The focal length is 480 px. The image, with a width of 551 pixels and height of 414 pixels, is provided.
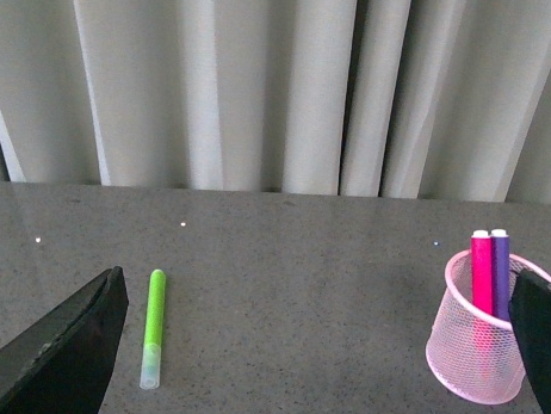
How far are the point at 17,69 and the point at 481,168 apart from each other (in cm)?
62.0

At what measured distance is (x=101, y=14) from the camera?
524 millimetres

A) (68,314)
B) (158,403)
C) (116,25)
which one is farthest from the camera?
(116,25)

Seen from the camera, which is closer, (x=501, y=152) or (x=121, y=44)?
(x=121, y=44)

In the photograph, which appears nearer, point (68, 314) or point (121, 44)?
point (68, 314)

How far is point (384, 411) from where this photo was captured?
393 millimetres

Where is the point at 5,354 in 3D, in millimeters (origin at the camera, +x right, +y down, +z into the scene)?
(-41, 22, 72)

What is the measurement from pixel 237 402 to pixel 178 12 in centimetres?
43.6

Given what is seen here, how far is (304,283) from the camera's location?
51.4 cm

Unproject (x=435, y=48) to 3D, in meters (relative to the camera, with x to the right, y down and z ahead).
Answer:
(0.185, -0.183, 0.542)

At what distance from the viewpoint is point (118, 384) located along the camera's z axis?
0.397 metres

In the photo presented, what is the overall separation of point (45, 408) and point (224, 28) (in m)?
0.518

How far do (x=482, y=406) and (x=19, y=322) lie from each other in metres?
0.419

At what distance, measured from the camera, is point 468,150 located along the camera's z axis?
26.25 inches

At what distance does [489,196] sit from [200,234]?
409mm

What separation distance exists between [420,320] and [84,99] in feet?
1.575

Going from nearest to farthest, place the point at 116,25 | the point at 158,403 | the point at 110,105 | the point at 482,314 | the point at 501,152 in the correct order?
the point at 482,314 → the point at 158,403 → the point at 116,25 → the point at 110,105 → the point at 501,152

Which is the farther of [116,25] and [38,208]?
[38,208]

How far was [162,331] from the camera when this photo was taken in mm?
444

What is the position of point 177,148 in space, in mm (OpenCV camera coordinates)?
(-140, -83, 674)

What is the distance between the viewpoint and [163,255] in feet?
1.771

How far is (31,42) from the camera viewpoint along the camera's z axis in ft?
1.841

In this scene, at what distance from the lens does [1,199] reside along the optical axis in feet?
2.028
